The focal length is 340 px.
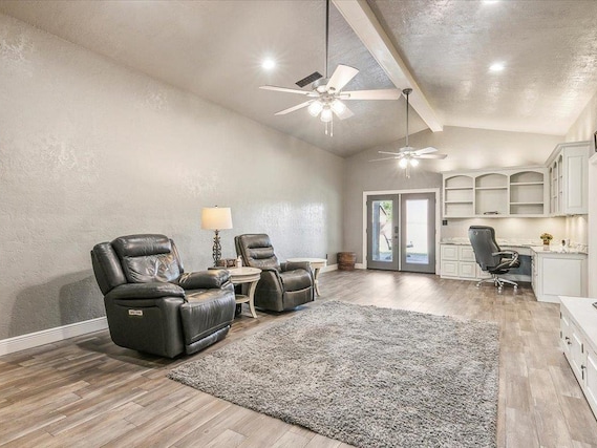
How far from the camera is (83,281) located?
3603 millimetres

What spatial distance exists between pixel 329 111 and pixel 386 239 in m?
5.89

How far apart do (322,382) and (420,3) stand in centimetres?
331

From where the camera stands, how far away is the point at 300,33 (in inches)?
148

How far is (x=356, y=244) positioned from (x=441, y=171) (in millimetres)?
2786

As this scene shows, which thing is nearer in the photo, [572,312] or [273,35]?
[572,312]

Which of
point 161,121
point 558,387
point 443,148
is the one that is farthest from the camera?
point 443,148

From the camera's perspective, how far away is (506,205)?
7236mm

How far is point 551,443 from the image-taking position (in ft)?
6.10

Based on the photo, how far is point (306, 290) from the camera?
15.4ft

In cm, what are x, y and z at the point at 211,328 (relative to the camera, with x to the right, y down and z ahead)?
(-82, 99, 319)

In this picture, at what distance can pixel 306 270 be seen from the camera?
15.9ft

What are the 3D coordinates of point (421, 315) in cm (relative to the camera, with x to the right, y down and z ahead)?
(155, 115, 432)

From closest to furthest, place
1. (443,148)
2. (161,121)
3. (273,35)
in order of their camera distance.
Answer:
(273,35) < (161,121) < (443,148)

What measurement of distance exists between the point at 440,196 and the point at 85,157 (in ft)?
23.6

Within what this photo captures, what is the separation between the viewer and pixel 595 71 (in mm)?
3779

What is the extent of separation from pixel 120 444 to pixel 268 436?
0.80 meters

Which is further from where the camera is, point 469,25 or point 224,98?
point 224,98

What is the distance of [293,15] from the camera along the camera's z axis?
11.3 ft

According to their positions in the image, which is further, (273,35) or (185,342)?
(273,35)

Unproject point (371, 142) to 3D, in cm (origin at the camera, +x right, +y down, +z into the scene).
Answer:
(182, -203, 848)

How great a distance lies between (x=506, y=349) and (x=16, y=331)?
4.56 meters

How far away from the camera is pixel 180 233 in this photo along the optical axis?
4.71 meters
